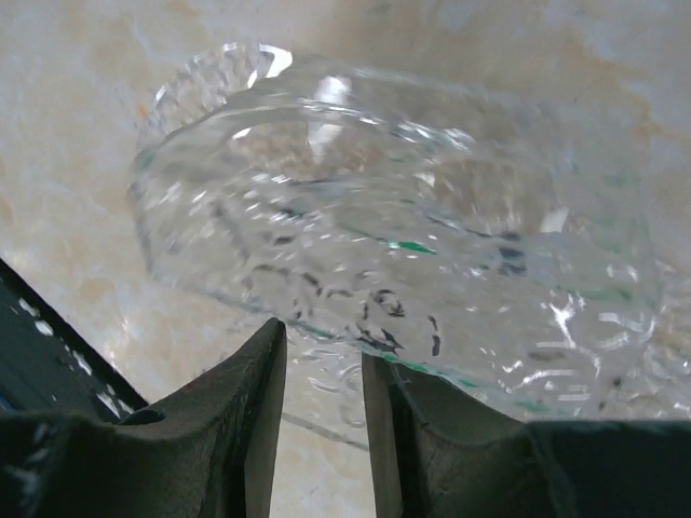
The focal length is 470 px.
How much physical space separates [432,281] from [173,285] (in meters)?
0.13

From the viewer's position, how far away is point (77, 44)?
0.785ft

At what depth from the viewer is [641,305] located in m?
0.18

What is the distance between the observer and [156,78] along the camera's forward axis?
22.9 centimetres

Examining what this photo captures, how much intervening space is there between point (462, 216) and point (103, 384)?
216mm

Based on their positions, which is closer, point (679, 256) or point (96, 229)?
point (679, 256)

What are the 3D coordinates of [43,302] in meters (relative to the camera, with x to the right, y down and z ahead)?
(-0.176, 0.026, 0.267)

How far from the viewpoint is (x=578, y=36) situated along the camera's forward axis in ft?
0.59

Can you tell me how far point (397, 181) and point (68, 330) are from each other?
8.14 inches

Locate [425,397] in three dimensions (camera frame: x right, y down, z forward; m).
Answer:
(0.014, 0.025, 0.084)

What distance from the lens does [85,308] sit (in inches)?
10.17

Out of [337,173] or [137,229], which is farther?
[137,229]

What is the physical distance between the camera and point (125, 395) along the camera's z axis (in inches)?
10.16

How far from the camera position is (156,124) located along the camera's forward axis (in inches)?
9.12

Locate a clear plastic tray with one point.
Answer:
(396, 215)

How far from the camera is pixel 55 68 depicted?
0.802ft

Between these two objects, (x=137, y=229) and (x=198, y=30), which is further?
(x=137, y=229)

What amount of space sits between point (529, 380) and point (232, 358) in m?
0.14
